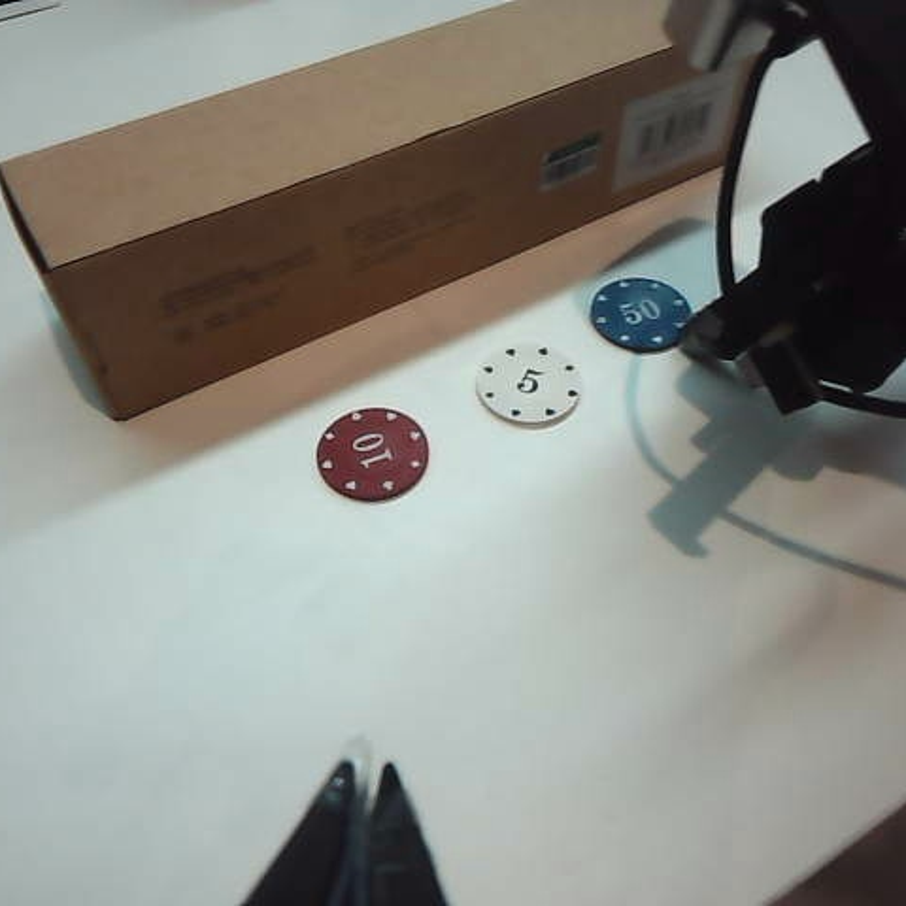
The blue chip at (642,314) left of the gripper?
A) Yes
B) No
B

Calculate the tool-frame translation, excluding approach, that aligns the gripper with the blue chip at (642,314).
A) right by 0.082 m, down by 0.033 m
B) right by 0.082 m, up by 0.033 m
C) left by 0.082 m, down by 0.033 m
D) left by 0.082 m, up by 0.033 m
A

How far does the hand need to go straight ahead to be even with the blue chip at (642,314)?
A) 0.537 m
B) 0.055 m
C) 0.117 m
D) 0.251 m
D

